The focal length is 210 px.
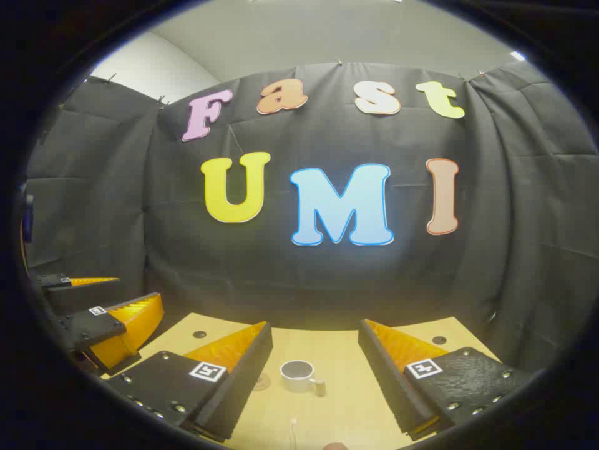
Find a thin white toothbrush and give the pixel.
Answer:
[292,423]

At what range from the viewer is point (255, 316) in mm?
726

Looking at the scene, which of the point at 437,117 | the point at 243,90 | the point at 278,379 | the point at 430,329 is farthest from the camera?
the point at 243,90

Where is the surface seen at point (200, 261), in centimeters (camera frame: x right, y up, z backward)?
(-41.8, -16.9, -76.2)

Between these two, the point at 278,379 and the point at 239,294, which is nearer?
the point at 278,379

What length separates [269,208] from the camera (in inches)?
28.01

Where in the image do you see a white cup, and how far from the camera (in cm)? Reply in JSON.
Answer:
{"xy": [298, 374], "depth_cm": 36.1}

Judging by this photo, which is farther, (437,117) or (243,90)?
(243,90)

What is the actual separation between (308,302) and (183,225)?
63.2 cm

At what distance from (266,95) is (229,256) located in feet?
2.67

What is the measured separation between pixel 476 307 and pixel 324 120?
1.07 m

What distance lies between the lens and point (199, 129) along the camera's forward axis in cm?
78.7

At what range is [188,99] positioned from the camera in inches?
31.79

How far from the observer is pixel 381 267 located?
62.6 centimetres

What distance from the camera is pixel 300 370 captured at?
363 mm

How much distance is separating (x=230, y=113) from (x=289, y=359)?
1.11 meters

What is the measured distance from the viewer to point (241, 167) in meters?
0.74

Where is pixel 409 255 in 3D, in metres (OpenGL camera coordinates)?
(0.371, -0.116, -0.603)

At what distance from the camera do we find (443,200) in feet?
1.85
